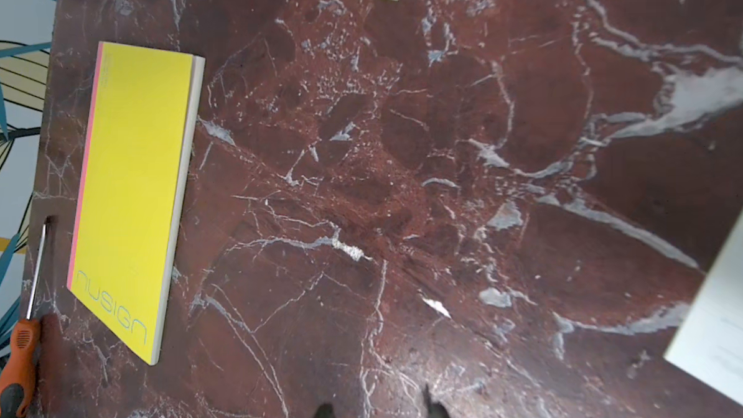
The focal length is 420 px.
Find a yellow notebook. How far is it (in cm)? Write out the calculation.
Location: (144, 81)
Edge pixels: (110, 329), (152, 49)
Apparent span = sqrt((152 - 110)^2 + (329 - 49)^2) = 283 px
Physical span: about 21.1 cm
Depth = focal length * physical span / apparent span = 420 * 21.1 / 283 = 31.3 cm
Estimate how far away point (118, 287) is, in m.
0.333
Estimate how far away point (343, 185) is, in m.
0.220
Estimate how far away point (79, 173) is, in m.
0.386
